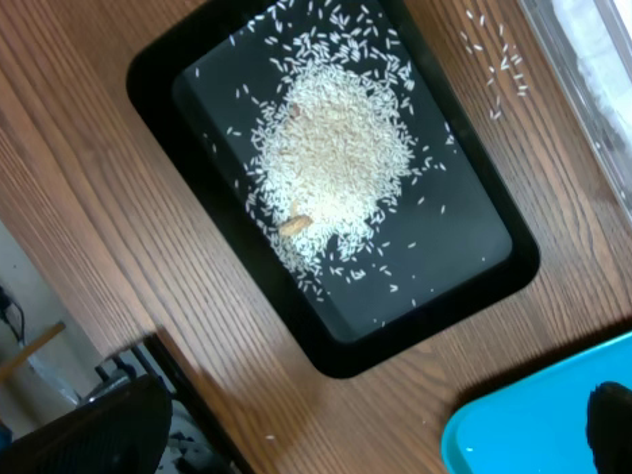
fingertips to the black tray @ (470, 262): 26.2 cm
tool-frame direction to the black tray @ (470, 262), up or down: down
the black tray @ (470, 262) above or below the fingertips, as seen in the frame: above
